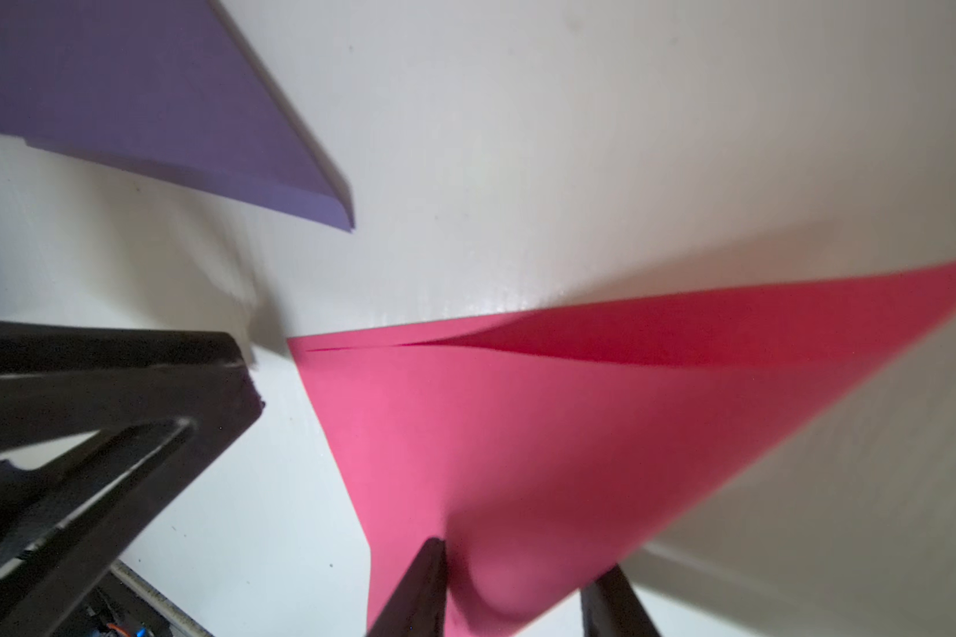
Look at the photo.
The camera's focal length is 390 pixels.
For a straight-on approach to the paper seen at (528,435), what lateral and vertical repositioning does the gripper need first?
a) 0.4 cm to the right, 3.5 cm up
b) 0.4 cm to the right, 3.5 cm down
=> a) 0.4 cm to the right, 3.5 cm up
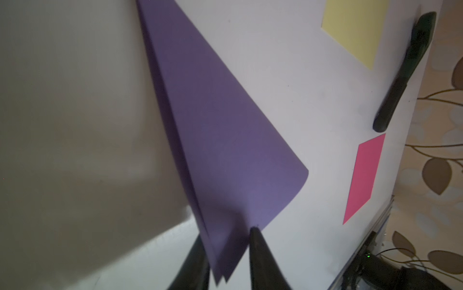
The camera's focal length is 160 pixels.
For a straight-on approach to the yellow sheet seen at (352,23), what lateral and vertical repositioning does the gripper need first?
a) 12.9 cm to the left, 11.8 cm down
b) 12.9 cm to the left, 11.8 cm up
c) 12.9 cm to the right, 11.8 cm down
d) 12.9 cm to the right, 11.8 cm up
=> d) 12.9 cm to the right, 11.8 cm up
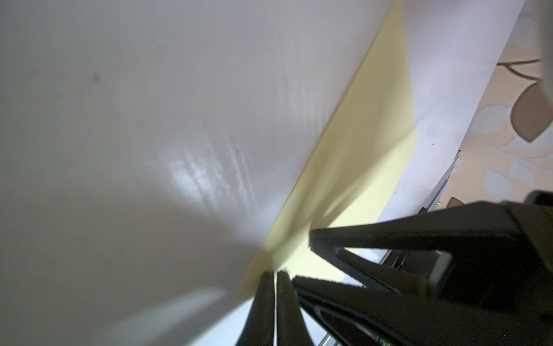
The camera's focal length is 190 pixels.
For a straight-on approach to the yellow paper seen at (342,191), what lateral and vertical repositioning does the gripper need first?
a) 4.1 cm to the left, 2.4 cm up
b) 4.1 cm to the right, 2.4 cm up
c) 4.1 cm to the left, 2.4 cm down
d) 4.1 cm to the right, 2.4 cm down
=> b) 4.1 cm to the right, 2.4 cm up
